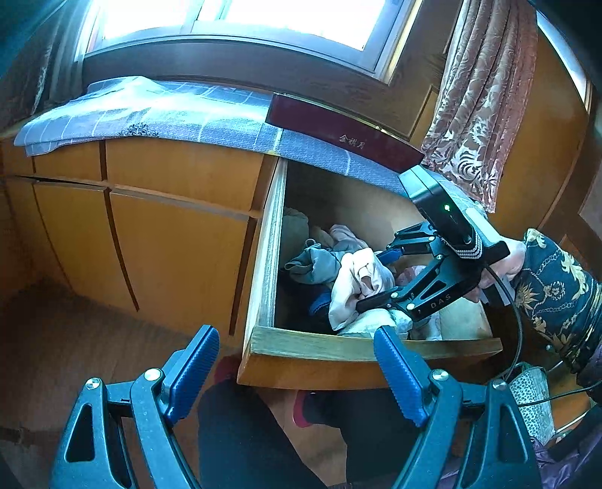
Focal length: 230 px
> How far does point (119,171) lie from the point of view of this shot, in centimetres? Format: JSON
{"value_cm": 30.0}
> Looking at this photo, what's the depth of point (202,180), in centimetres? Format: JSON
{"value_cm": 32.8}
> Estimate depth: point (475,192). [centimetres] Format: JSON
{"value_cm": 50.2}
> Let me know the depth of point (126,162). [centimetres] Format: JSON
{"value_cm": 29.0}
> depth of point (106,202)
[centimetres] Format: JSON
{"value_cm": 33.5}
